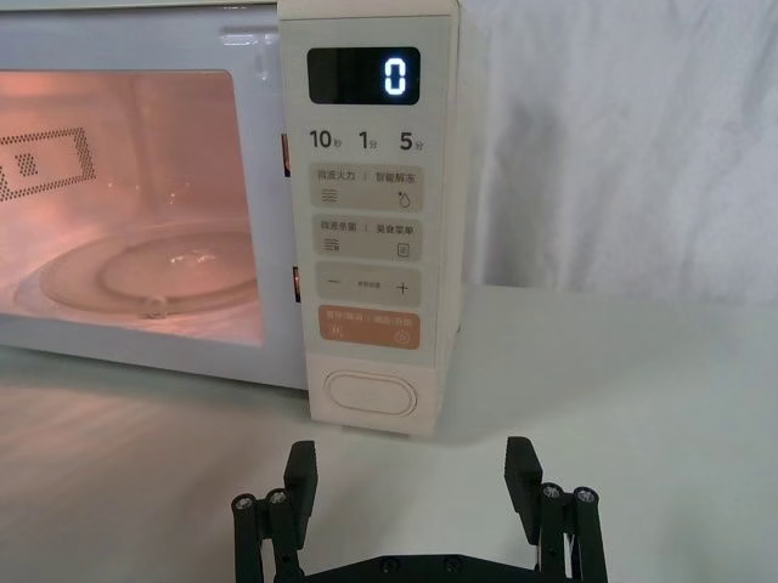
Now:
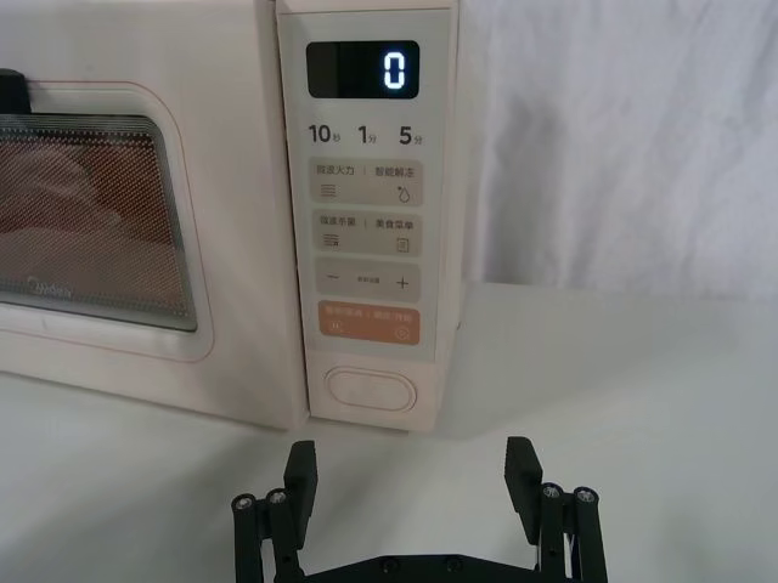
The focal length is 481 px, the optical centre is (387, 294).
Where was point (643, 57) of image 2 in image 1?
[643, 61]
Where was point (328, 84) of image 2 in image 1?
[329, 90]
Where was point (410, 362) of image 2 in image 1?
[410, 366]
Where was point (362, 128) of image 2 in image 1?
[363, 133]
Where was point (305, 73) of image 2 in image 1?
[306, 79]
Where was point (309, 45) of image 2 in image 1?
[310, 51]
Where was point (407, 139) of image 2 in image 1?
[408, 144]
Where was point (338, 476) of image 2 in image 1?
[338, 479]
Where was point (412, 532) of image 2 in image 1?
[412, 535]
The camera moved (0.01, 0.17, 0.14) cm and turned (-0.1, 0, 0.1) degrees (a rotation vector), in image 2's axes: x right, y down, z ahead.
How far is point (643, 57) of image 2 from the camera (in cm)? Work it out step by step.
In image 1: (643, 61)
Lens distortion: small
With the camera's turn undone = (643, 61) rotated by (0.1, 0, -0.1) degrees = (643, 60)
Shift in y = 60 − 57 = 3 px, too small to triangulate
Depth ≈ 49.2 cm
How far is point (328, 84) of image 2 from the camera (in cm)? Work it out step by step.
In image 1: (329, 90)
Lens distortion: small
With the camera's turn undone = (329, 90) rotated by (0.1, 0, -0.1) degrees = (329, 89)
Shift in y = 89 − 84 = 5 px, too small to triangulate
Depth ≈ 22.0 cm
